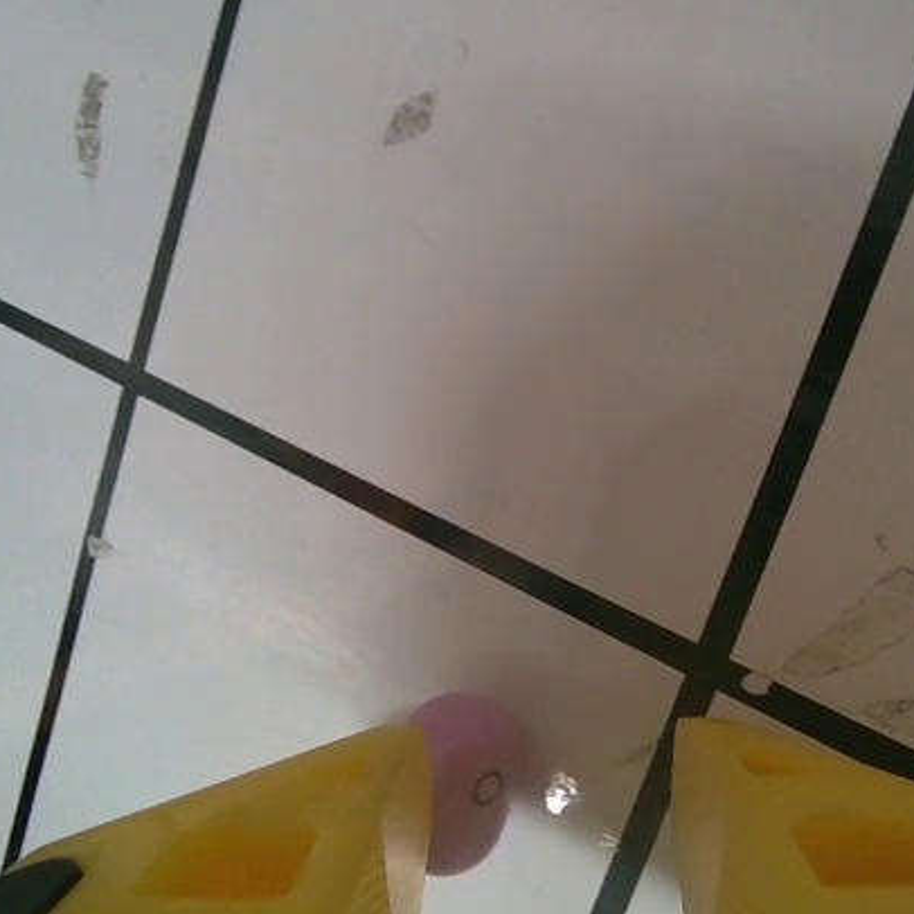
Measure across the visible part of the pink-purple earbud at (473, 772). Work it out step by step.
Real span ≈ 2.0 cm
Edges: (461, 691), (486, 858)
Apparent span = √((486 − 461)² + (858 − 691)²) = 169 px
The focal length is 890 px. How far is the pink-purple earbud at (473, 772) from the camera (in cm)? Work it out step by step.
Depth = focal length × real span ÷ apparent span = 890 × 2.0 ÷ 169 = 10.5 cm
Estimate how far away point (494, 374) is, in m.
0.11
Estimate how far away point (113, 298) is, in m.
0.14
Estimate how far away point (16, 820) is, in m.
0.16
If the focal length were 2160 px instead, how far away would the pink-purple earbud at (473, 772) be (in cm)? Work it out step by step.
Depth = focal length × real span ÷ apparent span = 2160 × 2.0 ÷ 169 = 25.6 cm
